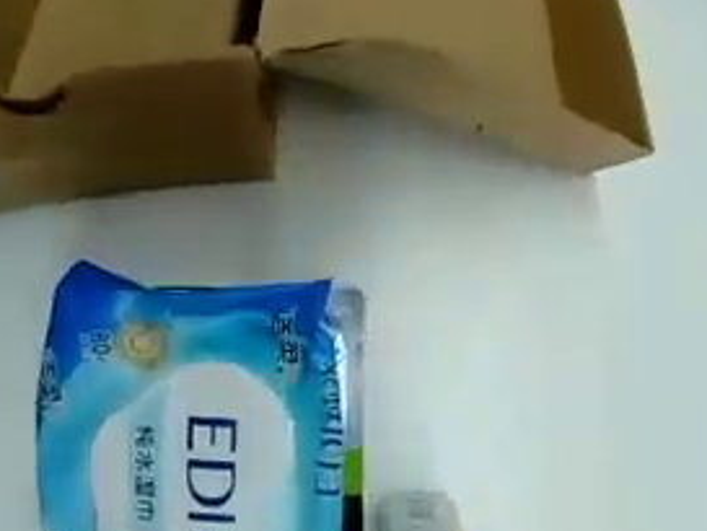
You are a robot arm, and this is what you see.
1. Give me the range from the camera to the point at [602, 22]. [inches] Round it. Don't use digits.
Nine inches.
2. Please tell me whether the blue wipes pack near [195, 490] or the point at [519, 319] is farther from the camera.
The point at [519, 319].
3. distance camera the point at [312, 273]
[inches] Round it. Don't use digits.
Nine inches.
